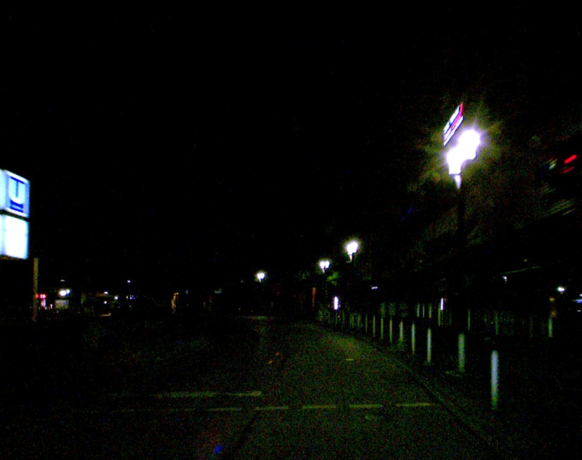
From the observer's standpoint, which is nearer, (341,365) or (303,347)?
(341,365)

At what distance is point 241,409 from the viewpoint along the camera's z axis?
7.67m

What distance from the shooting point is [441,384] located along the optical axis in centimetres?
909

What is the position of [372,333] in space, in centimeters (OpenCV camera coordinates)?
(377, 456, 2336)

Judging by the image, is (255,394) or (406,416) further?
(255,394)

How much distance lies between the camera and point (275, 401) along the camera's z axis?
8216 millimetres

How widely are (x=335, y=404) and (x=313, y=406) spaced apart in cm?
34

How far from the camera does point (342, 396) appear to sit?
8.36 metres

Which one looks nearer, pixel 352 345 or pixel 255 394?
pixel 255 394

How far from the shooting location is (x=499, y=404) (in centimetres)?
712

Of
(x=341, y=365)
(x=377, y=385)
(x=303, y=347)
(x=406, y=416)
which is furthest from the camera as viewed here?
(x=303, y=347)

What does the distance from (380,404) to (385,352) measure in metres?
7.51

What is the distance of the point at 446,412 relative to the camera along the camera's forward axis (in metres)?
6.90

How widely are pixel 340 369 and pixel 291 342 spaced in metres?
8.85

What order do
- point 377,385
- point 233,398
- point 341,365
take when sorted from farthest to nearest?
point 341,365, point 377,385, point 233,398

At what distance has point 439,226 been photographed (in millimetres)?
21871

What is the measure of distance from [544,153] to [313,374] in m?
7.46

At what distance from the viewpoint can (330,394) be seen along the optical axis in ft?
28.5

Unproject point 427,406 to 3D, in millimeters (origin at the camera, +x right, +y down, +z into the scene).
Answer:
(2012, 2507, 7351)

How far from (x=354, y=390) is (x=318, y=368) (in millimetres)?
3069

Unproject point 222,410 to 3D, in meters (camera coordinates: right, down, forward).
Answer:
(-0.95, 2.58, 7.63)

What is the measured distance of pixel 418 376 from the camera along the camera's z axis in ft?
32.3

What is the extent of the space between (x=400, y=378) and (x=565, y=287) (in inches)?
229
